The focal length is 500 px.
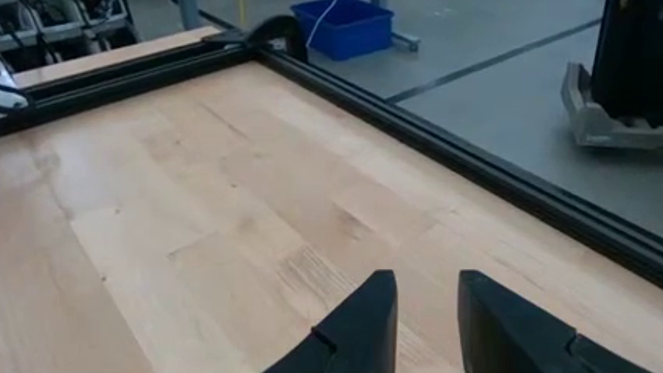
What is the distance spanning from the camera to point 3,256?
41.7 cm

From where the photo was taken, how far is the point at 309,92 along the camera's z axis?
627 millimetres

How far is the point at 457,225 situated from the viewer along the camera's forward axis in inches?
16.06

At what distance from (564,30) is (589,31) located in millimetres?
151

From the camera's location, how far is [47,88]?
2.076 feet

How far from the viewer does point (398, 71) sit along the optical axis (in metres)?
2.646

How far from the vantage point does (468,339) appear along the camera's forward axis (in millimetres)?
92

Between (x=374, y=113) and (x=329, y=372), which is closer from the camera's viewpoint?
(x=329, y=372)

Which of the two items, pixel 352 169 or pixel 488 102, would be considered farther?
pixel 488 102

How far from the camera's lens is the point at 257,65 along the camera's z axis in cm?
70.2

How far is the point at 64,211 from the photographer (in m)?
0.461

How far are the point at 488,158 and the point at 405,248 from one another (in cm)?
13.2

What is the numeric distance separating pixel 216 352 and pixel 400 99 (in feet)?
7.072

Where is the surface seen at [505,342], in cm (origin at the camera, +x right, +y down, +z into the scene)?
(2.6, 2.4, 7.3)

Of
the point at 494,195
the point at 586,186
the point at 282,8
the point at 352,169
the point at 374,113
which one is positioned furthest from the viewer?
the point at 282,8

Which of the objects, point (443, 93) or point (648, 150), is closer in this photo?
point (648, 150)

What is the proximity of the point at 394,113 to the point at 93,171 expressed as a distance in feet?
1.004

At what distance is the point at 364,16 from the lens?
2909mm

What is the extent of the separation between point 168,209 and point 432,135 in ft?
0.844

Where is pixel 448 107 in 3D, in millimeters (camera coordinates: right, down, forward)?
(542, -364, 2292)

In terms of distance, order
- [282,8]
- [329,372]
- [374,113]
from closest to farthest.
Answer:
[329,372]
[374,113]
[282,8]

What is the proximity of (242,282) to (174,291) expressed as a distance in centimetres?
4.8

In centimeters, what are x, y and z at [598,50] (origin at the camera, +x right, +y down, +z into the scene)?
(103.9, -53.1, 187.9)
